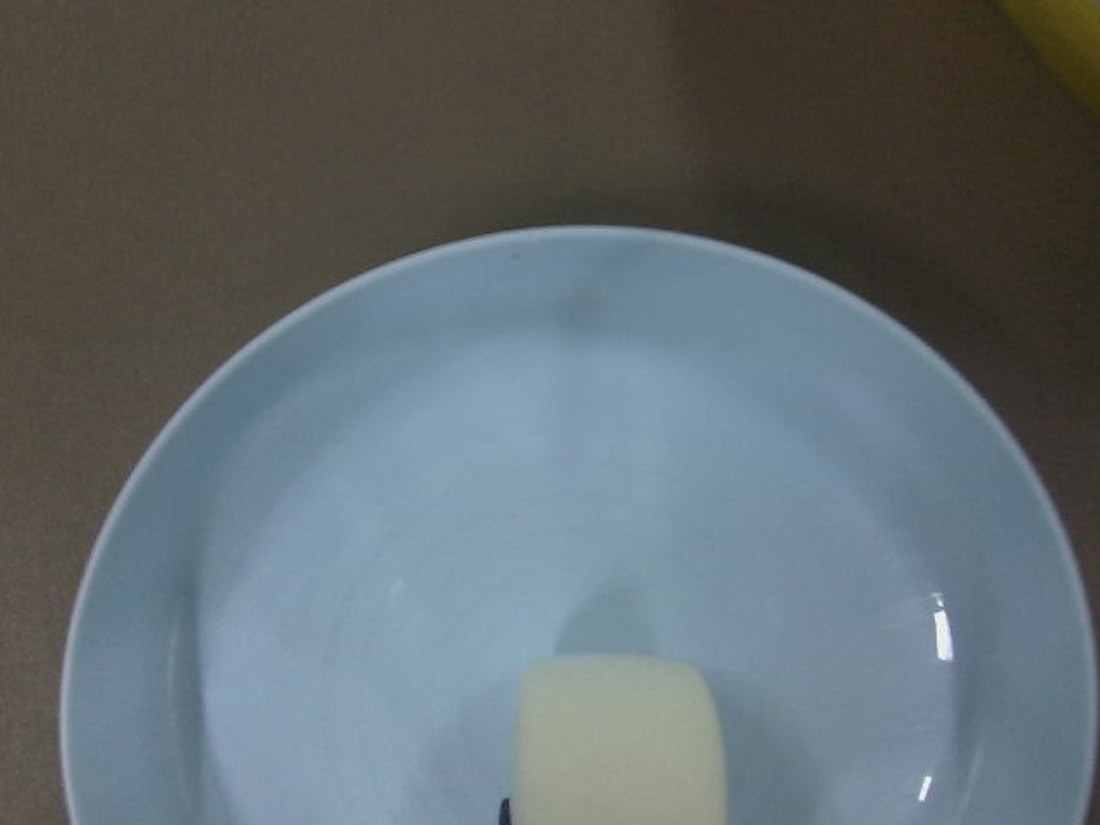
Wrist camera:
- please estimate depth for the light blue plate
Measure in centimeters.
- 16.0 cm
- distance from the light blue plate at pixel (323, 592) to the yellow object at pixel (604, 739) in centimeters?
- 7.2 cm
